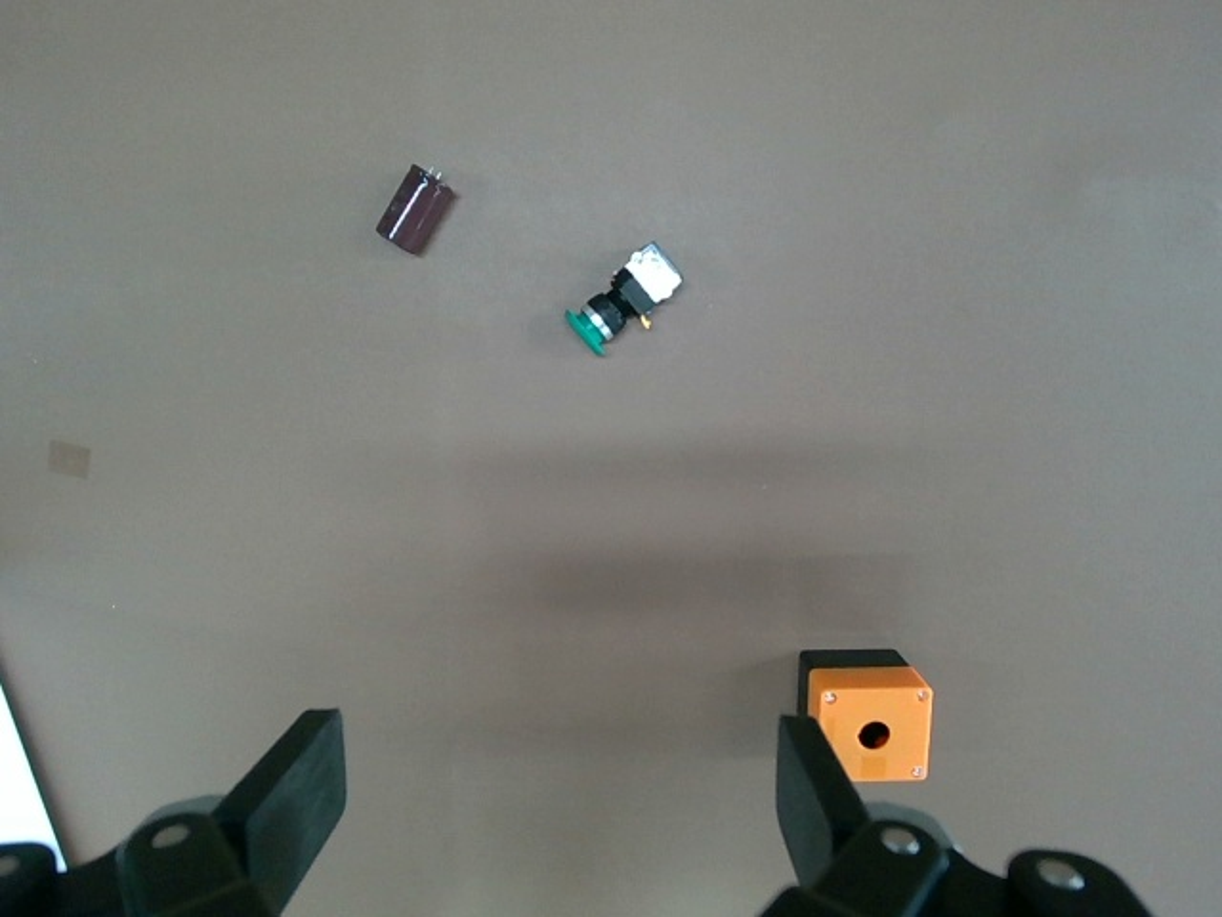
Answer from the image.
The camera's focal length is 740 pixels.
The estimated distance from the green-capped button @ column 615, row 304 to the dark purple cylinder @ column 415, row 207 is 14.5 cm.
The longest side of the dark purple cylinder is approximately 5.2 cm.
Seen from the camera, the green-capped button lies at a depth of 49.4 cm.
